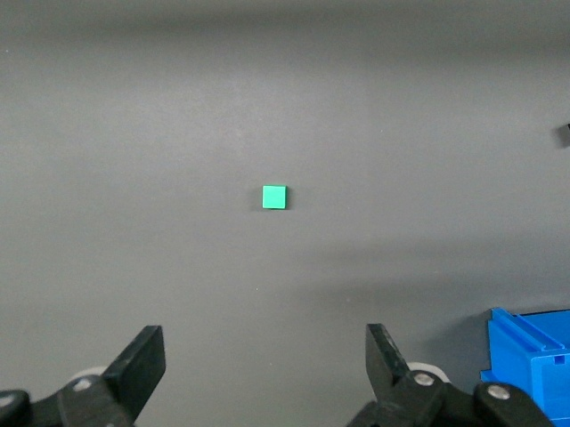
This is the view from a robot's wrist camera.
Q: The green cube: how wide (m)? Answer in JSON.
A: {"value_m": 0.037}
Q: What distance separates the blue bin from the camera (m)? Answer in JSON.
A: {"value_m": 0.480}
